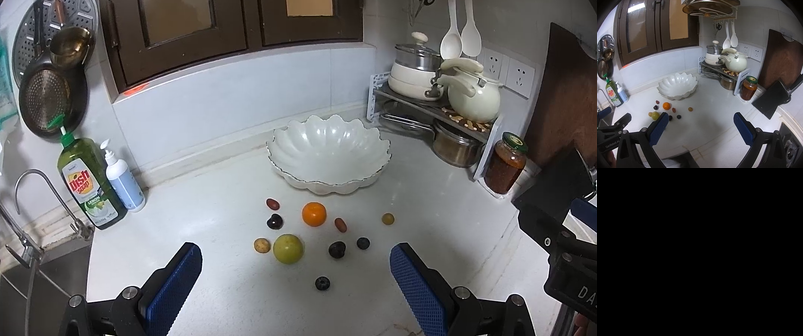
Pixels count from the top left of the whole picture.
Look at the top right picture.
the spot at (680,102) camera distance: 0.464 m
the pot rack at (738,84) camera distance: 0.438 m
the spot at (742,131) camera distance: 0.076 m
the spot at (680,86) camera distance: 0.590 m
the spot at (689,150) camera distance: 0.247 m
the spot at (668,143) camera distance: 0.263 m
